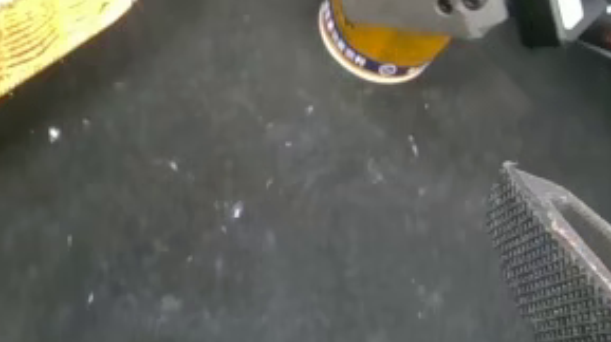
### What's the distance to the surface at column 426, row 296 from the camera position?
32.3cm.

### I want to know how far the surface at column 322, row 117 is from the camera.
34.5cm.

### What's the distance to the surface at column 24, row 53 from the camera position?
29.0cm.

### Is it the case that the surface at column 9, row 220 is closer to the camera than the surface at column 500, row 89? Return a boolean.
True

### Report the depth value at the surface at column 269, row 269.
30.5cm.

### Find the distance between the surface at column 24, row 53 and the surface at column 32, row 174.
5.4cm.

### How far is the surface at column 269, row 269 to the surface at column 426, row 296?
7.4cm.

